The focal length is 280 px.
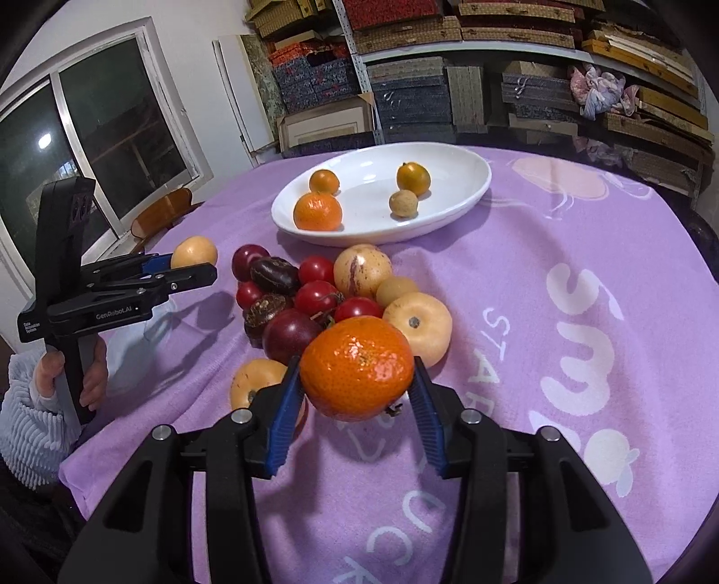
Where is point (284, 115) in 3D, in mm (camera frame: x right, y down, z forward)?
(-468, -1184, 1477)

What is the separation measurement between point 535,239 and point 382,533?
0.242 metres

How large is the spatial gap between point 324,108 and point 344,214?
4.451ft

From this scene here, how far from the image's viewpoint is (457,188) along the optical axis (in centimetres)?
28.7

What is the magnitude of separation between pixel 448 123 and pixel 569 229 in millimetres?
1252

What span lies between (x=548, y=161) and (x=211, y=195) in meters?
1.530

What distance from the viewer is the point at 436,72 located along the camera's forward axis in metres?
0.955

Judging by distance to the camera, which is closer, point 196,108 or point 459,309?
point 459,309

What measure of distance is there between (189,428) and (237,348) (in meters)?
0.076

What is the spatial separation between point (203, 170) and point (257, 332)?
5.012ft

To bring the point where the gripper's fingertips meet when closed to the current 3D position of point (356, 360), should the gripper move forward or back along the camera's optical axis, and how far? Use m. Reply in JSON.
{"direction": "back", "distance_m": 0.030}

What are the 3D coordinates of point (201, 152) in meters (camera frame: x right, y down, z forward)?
(-0.851, -0.794, 1.194)

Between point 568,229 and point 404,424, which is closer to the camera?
point 404,424

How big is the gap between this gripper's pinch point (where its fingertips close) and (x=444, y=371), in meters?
0.055

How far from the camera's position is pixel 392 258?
22.6cm

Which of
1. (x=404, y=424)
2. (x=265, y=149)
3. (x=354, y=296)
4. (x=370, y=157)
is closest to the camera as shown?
(x=404, y=424)

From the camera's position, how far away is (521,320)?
6.32 inches

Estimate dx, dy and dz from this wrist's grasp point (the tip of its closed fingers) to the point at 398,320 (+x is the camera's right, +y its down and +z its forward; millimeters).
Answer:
(22, -23, 23)

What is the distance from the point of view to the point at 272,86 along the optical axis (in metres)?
1.333

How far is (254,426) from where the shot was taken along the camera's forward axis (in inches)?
2.87

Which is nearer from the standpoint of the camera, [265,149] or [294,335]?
[294,335]

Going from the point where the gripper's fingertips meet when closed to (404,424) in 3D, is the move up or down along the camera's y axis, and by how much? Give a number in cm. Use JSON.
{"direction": "down", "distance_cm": 3.3}

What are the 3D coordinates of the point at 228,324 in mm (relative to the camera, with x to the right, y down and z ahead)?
(-115, 24, 229)

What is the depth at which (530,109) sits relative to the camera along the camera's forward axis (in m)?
0.844

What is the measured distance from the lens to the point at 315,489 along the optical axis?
119 mm

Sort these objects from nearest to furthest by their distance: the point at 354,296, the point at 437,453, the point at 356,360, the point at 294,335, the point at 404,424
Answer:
the point at 437,453
the point at 356,360
the point at 404,424
the point at 294,335
the point at 354,296

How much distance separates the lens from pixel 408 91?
3.573ft
